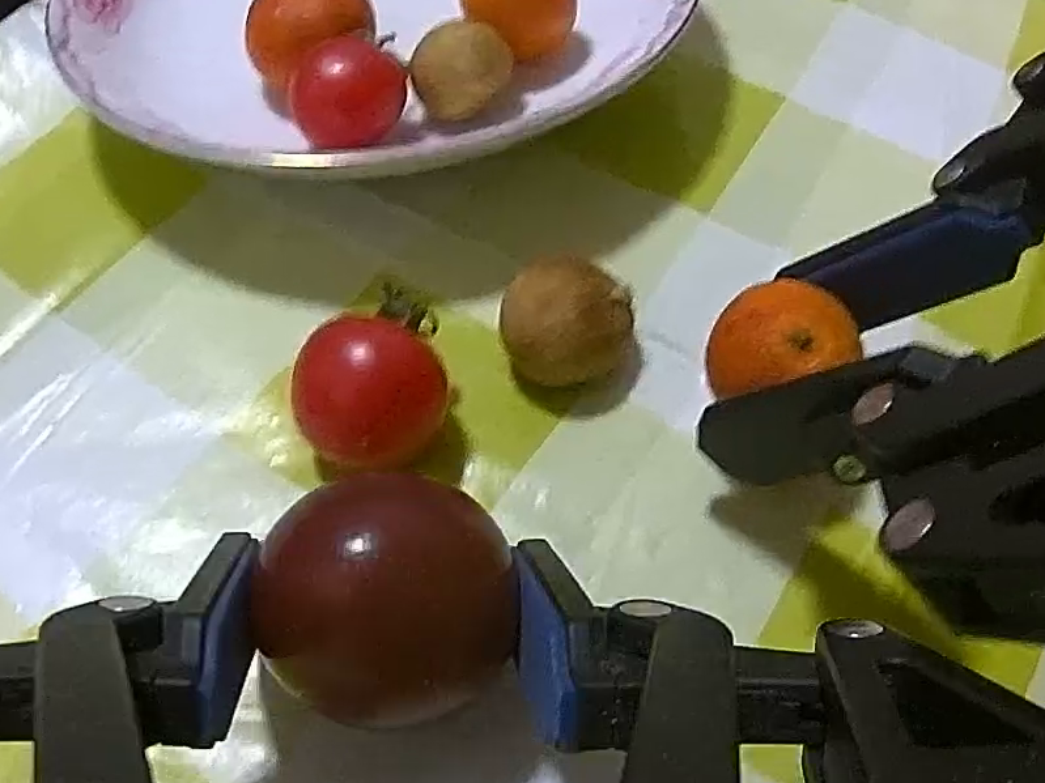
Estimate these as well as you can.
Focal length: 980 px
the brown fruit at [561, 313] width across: 1.1in
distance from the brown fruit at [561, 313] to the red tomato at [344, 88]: 3.1in
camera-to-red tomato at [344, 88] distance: 9.0in
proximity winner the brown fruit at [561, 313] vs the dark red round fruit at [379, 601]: the dark red round fruit
